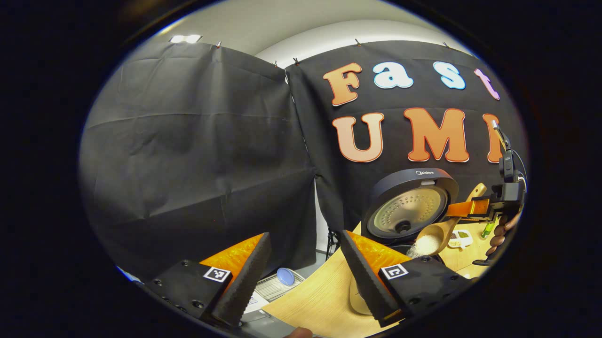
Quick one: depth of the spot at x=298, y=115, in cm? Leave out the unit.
107.8
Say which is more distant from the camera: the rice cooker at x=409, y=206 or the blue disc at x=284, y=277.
blue disc
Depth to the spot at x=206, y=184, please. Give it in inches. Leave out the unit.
19.0
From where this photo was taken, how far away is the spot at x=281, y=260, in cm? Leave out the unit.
101.0
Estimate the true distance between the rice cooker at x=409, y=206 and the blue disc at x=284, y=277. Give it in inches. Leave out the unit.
54.1
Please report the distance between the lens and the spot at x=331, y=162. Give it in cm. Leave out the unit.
106.2
